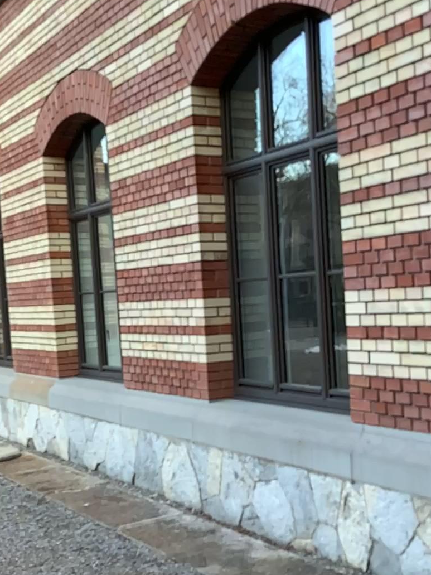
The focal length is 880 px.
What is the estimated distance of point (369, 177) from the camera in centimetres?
482

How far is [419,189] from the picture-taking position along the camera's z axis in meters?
4.47

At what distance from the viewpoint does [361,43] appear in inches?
190

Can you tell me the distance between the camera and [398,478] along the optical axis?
458cm

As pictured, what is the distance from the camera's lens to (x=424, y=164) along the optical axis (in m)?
4.44

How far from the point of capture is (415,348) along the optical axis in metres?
4.56

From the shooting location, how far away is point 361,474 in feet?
15.8
